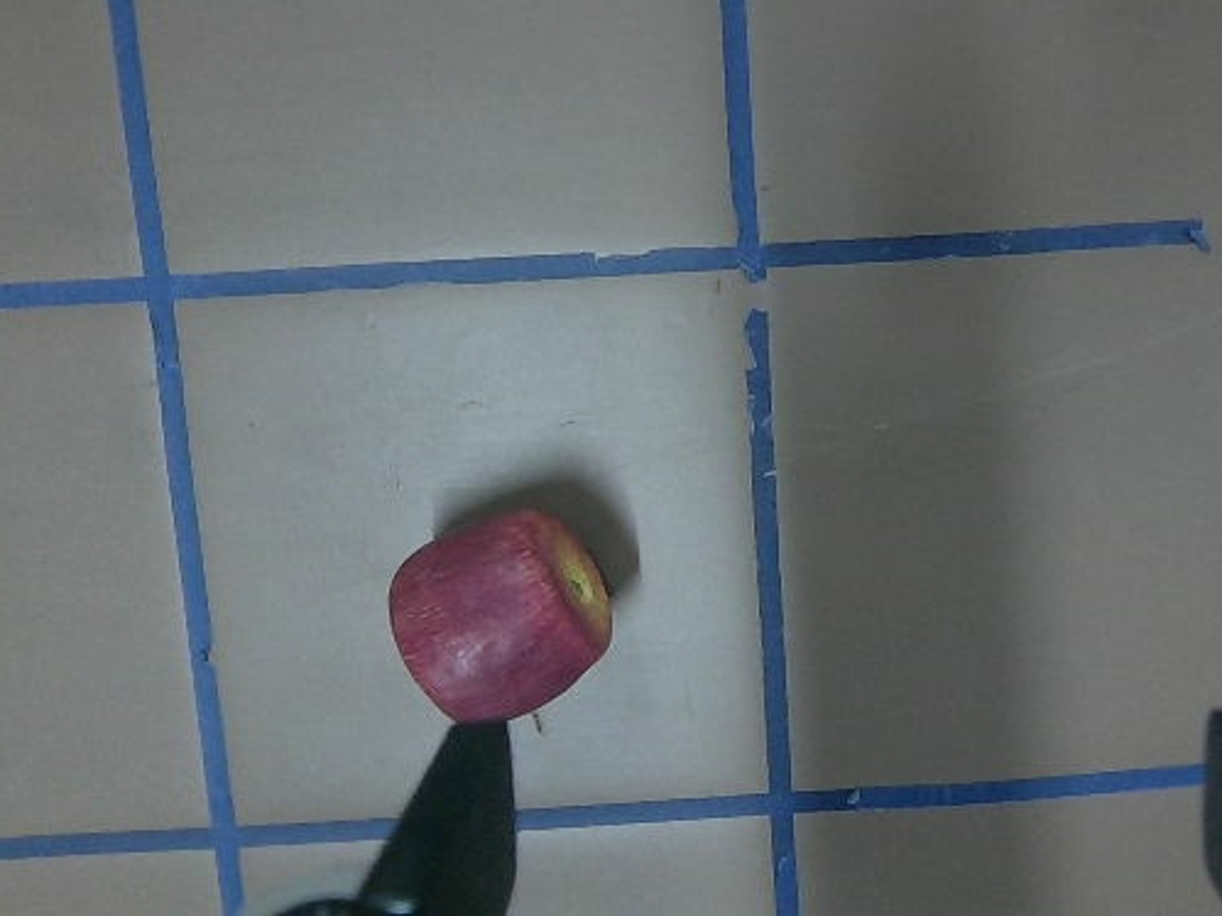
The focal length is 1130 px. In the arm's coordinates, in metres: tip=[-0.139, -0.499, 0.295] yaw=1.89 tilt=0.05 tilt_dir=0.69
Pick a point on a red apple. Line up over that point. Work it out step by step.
Red apple: at (500, 613)
Spot straight below the gripper: (781, 363)
Gap right in the image ≈ -0.107 m
Gap up in the image ≈ -0.085 m
Image right, in the arm's axes = (cos(yaw), sin(yaw)) = (cos(1.89), sin(1.89)) = (-0.314, 0.949)
Image up, in the arm's axes = (-sin(yaw), cos(yaw)) = (-0.949, -0.314)
Move = gap right * image right + gap up * image up = -0.107 * (-0.314, 0.949) + (-0.085) * (-0.949, -0.314) = (0.114, -0.075) m
Target = tip + move = (-0.139, -0.499) + (0.114, -0.075) = (-0.025, -0.574) m
Length of the move = sqrt(0.114^2 + (-0.075)^2) = 0.136 m
Lined up before moving (within 0.02 m)? 0.136 >= 0.02, so no
